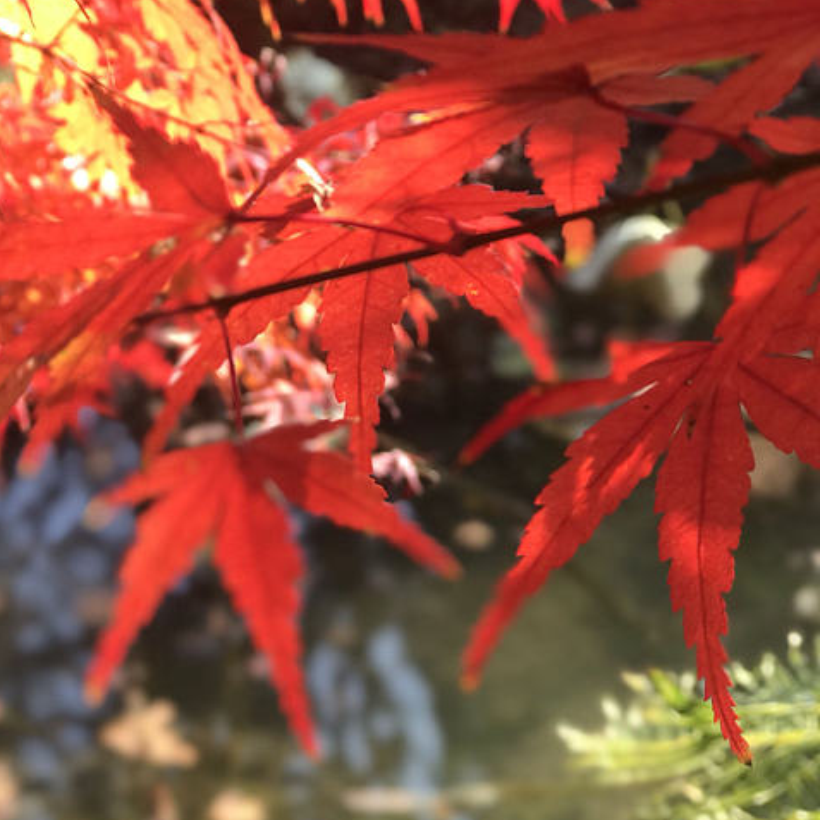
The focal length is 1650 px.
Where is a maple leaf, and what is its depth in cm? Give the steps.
Position in the image: (246, 542)
Edges: (98, 645), (377, 487)
Apparent span = √((377 − 98)² + (645 − 487)²) = 321 px
True span ≈ 5.5 cm
Depth = focal length × true span / apparent span = 1650 × 5.5 / 321 = 28.3 cm
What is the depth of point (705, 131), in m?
0.289
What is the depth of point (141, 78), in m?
0.368
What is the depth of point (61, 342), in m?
0.283
